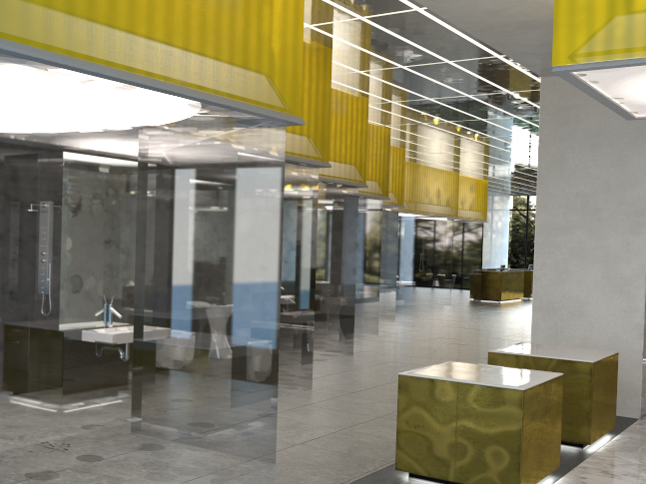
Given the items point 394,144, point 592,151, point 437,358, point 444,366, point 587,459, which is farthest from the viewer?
point 394,144

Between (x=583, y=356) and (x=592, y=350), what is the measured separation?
879 mm

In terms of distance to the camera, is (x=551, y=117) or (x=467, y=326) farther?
(x=467, y=326)

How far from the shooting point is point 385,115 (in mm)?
22797

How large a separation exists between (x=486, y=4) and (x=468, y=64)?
605 cm

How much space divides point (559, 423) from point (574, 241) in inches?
204

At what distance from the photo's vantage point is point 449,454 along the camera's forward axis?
9.27 m

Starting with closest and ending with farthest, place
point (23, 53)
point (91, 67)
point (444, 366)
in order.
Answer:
point (23, 53)
point (91, 67)
point (444, 366)

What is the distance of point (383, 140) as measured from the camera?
81.5ft

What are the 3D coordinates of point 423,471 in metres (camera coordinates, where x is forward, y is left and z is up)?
(9.40, -1.02, -2.43)

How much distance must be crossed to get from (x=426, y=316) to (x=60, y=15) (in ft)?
89.7

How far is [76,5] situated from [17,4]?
0.64 meters

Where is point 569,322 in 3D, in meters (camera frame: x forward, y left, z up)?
(14.79, -3.83, -1.31)

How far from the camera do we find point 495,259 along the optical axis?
175 ft

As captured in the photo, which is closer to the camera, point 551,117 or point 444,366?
point 444,366

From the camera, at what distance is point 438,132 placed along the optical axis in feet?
85.7

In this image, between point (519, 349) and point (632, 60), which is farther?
point (519, 349)

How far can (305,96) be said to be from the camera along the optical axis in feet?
47.1

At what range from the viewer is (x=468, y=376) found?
9.58m

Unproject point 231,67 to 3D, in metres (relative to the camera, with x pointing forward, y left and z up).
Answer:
(8.55, 0.92, 1.75)

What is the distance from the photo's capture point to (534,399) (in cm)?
931

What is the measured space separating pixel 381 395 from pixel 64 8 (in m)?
9.95

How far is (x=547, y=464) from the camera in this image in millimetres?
9829
